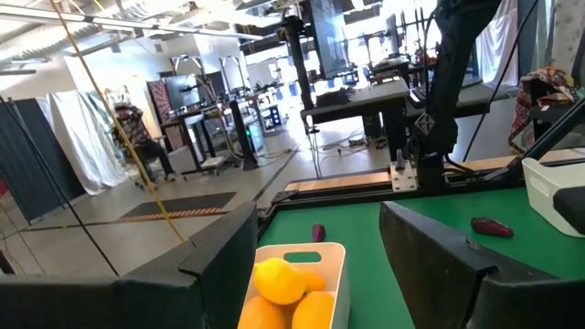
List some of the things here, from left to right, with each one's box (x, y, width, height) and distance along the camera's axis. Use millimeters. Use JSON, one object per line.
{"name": "white curtain", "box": [37, 91, 89, 104], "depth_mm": 4430}
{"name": "black floor mat", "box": [120, 192, 116, 30], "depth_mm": 3155}
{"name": "black desk", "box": [161, 105, 56, 70], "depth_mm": 3866}
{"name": "white plastic basket", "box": [246, 242, 104, 87], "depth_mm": 404}
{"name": "yellow lemon", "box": [253, 258, 53, 47], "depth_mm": 349}
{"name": "yellow lemon", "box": [300, 269, 25, 23], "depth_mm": 387}
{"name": "black desk", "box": [301, 79, 109, 82], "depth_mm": 1171}
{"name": "purple eggplant", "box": [313, 223, 12, 19], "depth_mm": 571}
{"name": "black desk", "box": [406, 84, 111, 38], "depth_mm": 1045}
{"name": "purple eggplant", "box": [471, 217, 44, 21], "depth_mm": 471}
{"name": "white curtain", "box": [476, 0, 42, 86], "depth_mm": 4791}
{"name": "patterned fabric", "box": [508, 68, 70, 85], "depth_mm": 2176}
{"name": "white curtain", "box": [531, 0, 22, 71], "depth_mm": 3581}

